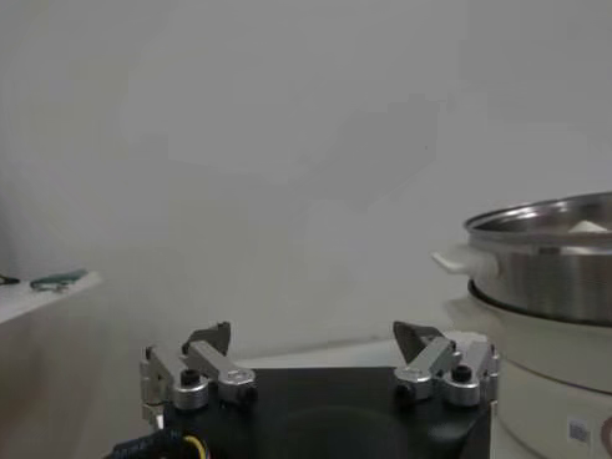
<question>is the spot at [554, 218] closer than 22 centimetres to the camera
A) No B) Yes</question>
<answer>A</answer>
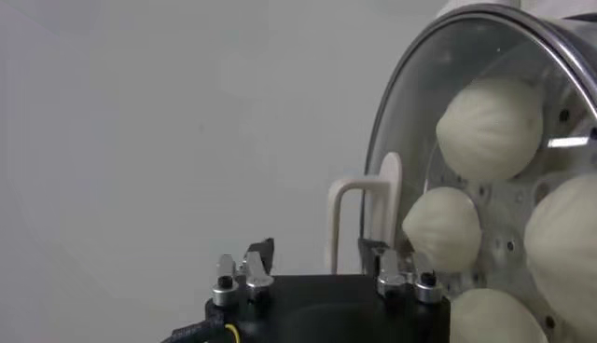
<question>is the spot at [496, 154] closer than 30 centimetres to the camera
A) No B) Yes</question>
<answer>B</answer>
